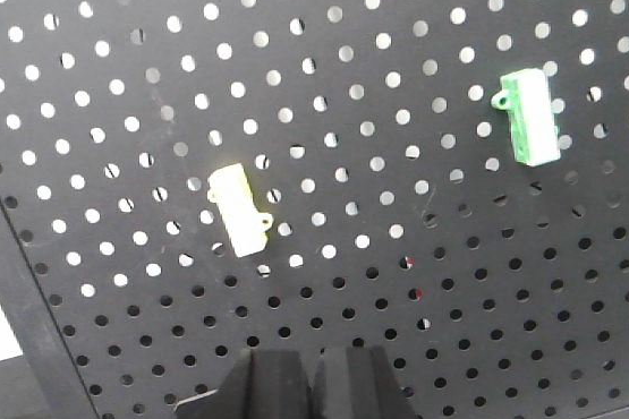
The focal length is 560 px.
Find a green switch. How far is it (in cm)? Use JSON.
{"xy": [528, 116], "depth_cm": 22.2}
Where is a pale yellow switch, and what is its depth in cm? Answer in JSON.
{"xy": [241, 207], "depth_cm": 23.0}
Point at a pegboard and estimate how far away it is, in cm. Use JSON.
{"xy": [336, 270], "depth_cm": 25.4}
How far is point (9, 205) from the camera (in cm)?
24.7
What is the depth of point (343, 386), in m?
0.095
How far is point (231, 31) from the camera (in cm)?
22.8
